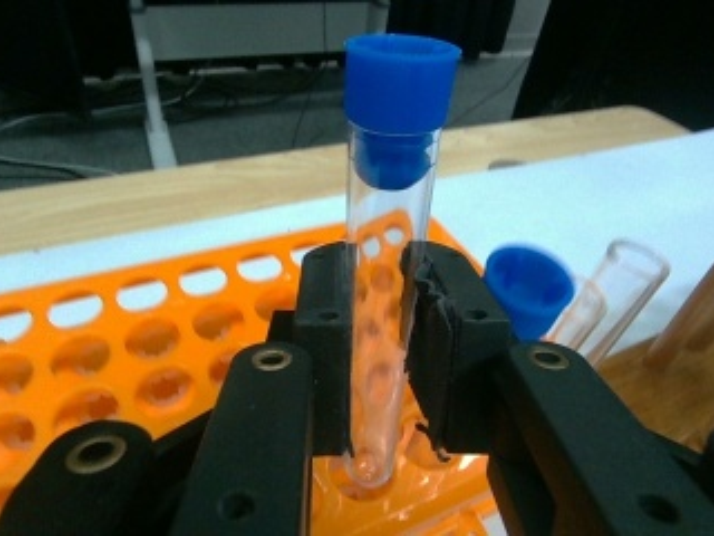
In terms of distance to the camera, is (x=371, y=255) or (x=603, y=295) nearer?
(x=371, y=255)

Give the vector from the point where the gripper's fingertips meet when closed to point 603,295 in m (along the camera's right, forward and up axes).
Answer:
(0.060, 0.015, 0.000)

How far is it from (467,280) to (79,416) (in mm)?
124

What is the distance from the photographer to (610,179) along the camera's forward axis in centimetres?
37.9

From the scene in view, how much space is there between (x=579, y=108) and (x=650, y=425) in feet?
4.366

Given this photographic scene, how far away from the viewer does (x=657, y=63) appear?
112.2cm

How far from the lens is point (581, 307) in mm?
124

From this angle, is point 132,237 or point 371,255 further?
point 132,237

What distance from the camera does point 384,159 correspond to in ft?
0.202

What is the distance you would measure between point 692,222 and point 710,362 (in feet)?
0.517

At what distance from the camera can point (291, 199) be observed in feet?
1.136

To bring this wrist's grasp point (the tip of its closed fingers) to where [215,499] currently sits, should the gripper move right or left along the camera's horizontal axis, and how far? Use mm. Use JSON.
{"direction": "left", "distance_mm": 19}

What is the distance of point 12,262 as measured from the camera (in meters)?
0.239

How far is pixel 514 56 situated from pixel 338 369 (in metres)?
2.844

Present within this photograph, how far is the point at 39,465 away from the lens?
0.055 meters

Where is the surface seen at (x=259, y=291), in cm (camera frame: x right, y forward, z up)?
(-3.7, 18.1, -0.9)

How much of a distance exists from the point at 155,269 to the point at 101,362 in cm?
4.2

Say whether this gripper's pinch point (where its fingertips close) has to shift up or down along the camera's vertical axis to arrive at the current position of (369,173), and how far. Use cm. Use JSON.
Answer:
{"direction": "up", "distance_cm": 2.0}

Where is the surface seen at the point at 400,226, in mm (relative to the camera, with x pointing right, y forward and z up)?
(6, 69, 6)

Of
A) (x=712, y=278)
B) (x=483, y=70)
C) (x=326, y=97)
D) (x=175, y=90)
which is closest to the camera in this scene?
(x=712, y=278)

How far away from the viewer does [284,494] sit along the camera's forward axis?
0.160 feet

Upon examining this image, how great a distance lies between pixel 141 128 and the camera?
5.299 feet

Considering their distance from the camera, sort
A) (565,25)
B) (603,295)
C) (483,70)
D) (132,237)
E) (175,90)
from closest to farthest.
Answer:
(603,295) → (132,237) → (565,25) → (175,90) → (483,70)

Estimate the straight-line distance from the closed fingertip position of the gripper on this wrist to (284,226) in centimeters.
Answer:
18.4

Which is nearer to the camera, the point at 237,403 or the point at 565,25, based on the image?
the point at 237,403

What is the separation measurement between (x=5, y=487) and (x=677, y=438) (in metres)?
0.230

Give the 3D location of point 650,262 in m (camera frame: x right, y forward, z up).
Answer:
(0.074, 0.125, 0.001)
